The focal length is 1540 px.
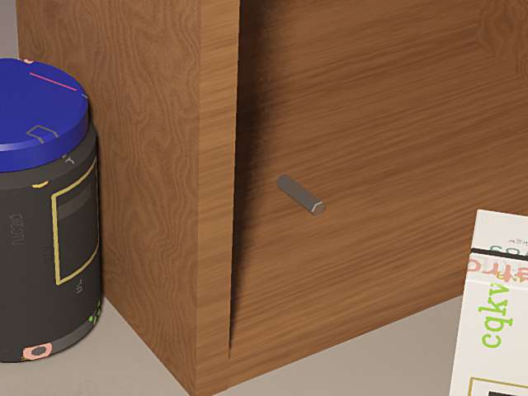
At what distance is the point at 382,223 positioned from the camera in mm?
814

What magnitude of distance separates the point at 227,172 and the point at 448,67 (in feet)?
1.082

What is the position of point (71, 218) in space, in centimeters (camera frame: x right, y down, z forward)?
(-8.8, 0.9, 70.2)

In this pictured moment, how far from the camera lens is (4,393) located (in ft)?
2.369

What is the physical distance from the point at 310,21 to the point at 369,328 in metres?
0.207

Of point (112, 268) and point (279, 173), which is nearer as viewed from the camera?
point (112, 268)

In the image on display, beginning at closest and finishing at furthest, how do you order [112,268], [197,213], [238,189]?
[197,213] → [112,268] → [238,189]

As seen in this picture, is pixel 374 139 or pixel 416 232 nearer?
pixel 416 232

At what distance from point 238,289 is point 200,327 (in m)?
0.070

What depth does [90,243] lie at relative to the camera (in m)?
0.726

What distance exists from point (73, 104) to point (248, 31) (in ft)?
0.635

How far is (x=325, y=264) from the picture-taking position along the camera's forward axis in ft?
2.569

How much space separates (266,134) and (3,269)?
0.746 ft

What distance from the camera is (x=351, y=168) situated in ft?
2.806

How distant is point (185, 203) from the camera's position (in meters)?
0.667

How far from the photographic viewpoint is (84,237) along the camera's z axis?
0.718m

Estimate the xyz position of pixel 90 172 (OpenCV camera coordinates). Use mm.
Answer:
(-80, -12, 706)

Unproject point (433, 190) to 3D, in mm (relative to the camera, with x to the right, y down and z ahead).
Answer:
(93, -4, 840)

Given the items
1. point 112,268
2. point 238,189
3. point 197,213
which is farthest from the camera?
point 238,189

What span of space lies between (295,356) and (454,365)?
79 millimetres

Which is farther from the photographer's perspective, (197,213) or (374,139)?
(374,139)

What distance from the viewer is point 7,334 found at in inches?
28.40

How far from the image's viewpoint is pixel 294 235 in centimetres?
80.2
